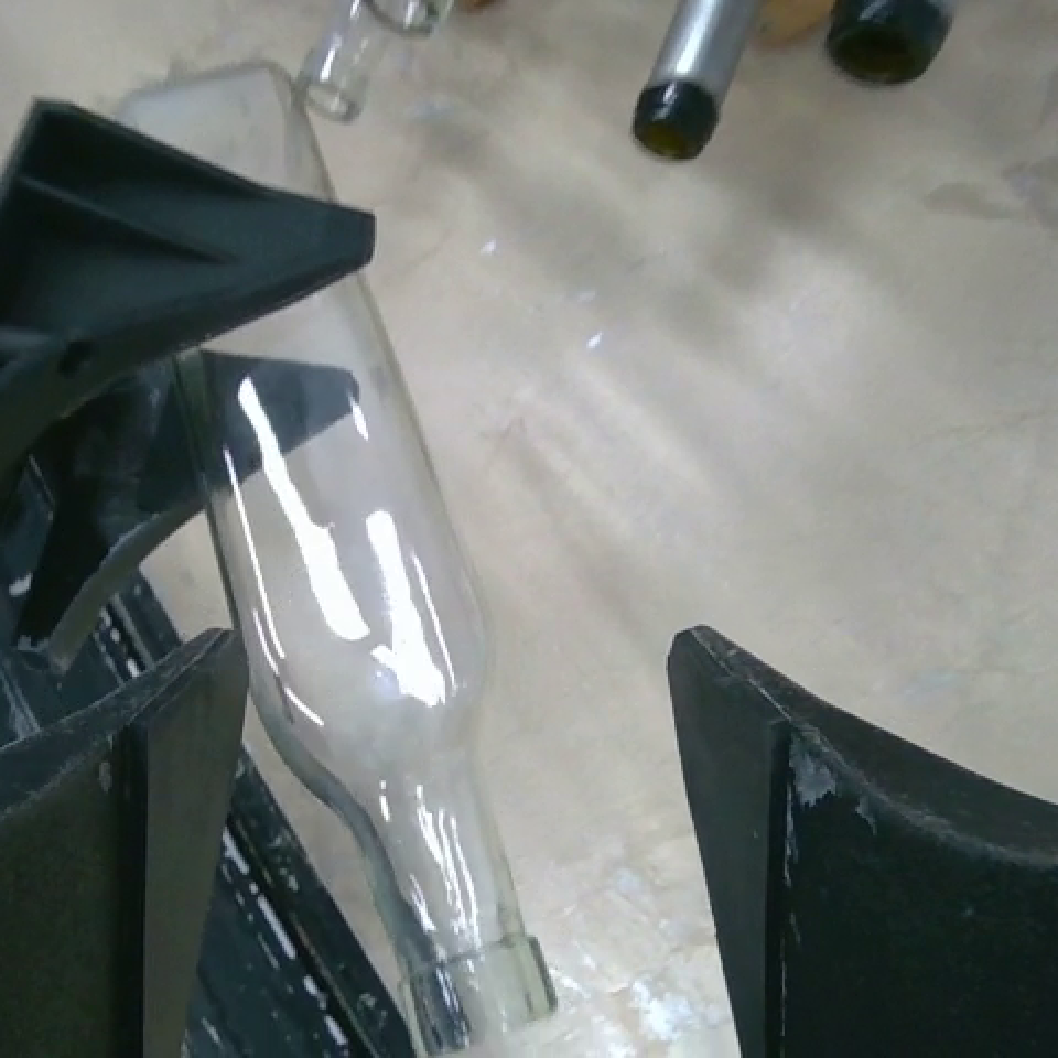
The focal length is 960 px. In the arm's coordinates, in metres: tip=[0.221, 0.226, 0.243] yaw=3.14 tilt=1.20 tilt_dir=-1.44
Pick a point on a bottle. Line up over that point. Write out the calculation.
Bottle: pixel (887, 56)
Spot straight below the gripper: (670, 745)
Gap right in the image ~ 0.086 m
Gap up in the image ~ 0.154 m
Image right, in the arm's axes = (cos(yaw), sin(yaw)) = (cos(3.14), sin(3.14)) = (-1.000, 0.002)
Image up, in the arm's axes = (-sin(yaw), cos(yaw)) = (-0.002, -1.000)
Move = gap right * image right + gap up * image up = 0.086 * (-1.000, 0.002) + 0.154 * (-0.002, -1.000) = (-0.086, -0.154) m
New position = tip + move = (0.221, 0.226) + (-0.086, -0.154) = (0.135, 0.072) m
Distance to move = sqrt((-0.086)**2 + (-0.154)**2) = 0.176 m
Lined up before moving (within 0.02 m)? 0.176 >= 0.02, so no
